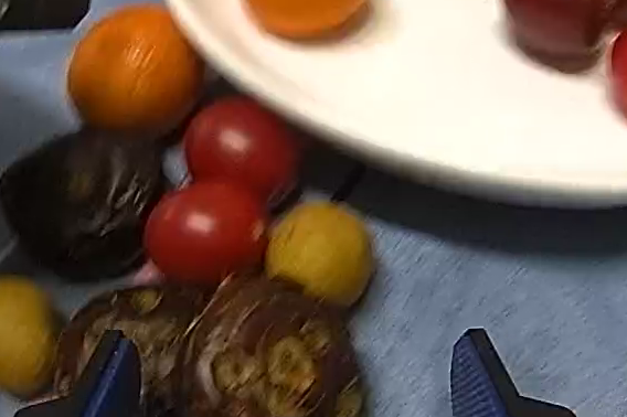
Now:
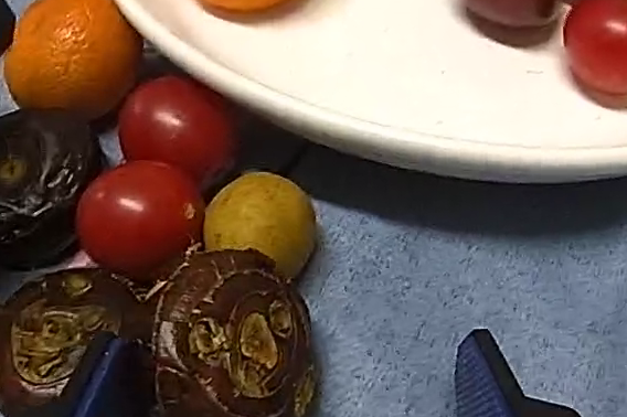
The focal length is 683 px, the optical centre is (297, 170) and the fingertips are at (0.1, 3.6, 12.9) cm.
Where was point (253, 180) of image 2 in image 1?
[308, 203]
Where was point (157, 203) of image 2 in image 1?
[224, 223]
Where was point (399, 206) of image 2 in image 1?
[451, 229]
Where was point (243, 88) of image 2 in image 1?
[302, 111]
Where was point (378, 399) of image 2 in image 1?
[434, 412]
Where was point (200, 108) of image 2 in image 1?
[264, 131]
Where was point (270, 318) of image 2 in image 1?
[303, 341]
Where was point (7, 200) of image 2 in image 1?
[75, 215]
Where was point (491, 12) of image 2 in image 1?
[540, 40]
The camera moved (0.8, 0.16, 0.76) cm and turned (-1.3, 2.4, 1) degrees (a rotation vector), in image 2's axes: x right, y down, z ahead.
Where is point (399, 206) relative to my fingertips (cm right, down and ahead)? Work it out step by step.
Match in image 1: (451, 229)
Lens distortion: too large to triangulate
Depth by eye ≈ 17.4 cm
Right of the camera = (x − centre x) × depth / focal length = (399 − 297) × 17.4 / 683 = 2.6 cm
Down from the camera = (y − centre y) × depth / focal length = (206 − 170) × 17.4 / 683 = 0.9 cm
From the fingertips = (right, down, depth) − fingertips = (2.6, 0.9, 17.4) − (0.1, 3.6, 12.9) = (2.5, -2.7, 4.5) cm
Between the fingers? no
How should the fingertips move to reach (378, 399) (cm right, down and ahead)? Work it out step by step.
Match in image 1: (434, 412)
Lens distortion: too large to triangulate
Depth by eye ≈ 14.0 cm
Right of the camera ≈ 1.7 cm
Down from the camera ≈ 4.9 cm
From the fingertips = (right, down, depth) − fingertips = (1.7, 4.9, 14.0) − (0.1, 3.6, 12.9) = (1.6, 1.3, 1.1) cm
Between the fingers? maybe
